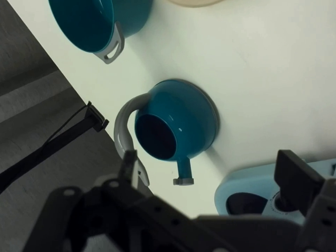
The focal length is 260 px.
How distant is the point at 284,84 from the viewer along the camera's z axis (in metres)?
0.292

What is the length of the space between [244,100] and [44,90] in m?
0.553

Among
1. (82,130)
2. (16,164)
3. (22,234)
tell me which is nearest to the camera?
(16,164)

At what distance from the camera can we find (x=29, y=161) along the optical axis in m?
0.445

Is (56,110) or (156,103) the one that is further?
(56,110)

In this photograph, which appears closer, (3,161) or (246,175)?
(246,175)

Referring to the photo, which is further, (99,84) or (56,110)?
(56,110)

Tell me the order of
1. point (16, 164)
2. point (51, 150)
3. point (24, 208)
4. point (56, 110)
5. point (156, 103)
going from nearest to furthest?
point (156, 103), point (16, 164), point (51, 150), point (24, 208), point (56, 110)

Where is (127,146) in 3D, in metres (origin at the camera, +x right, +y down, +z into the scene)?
(-0.048, 0.024, 0.304)

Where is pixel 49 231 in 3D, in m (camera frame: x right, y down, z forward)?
(-0.040, 0.036, 0.085)

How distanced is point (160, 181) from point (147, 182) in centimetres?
22.4

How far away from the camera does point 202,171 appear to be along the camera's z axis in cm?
44.0

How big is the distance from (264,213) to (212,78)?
0.565ft

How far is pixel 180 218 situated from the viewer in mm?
87

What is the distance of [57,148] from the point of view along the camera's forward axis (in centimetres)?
48.5

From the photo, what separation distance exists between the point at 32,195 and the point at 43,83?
0.304 m

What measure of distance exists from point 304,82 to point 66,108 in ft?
2.354

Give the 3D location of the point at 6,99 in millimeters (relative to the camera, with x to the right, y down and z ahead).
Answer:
(-390, -64, 601)

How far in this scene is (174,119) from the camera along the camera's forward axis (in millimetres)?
327

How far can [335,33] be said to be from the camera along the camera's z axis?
24.3cm

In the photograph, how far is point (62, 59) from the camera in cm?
50.9

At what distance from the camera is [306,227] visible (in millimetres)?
82

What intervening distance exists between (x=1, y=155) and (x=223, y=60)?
2.022 feet
